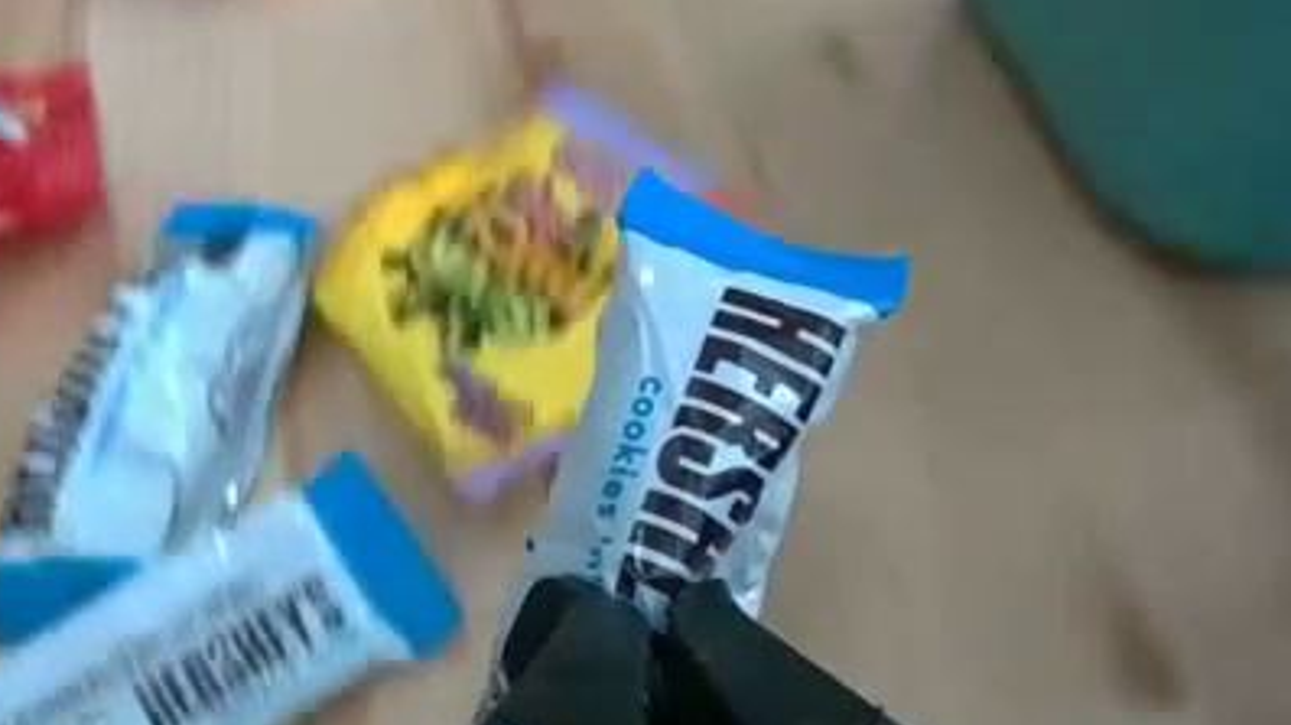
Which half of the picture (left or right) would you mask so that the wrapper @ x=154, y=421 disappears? left
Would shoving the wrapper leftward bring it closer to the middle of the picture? no
